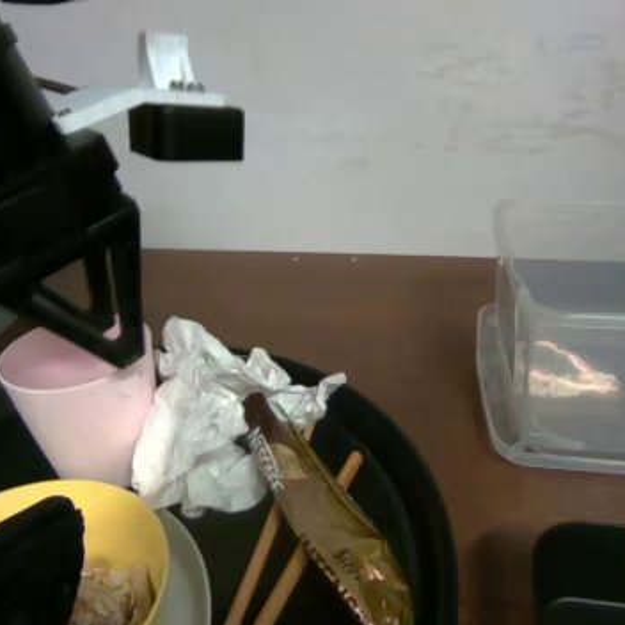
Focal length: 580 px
[INFO] the white napkin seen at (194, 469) horizontal side vs hand: left
[INFO] the pink cup horizontal side vs hand: left
[INFO] the bowl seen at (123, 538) horizontal side vs hand: left
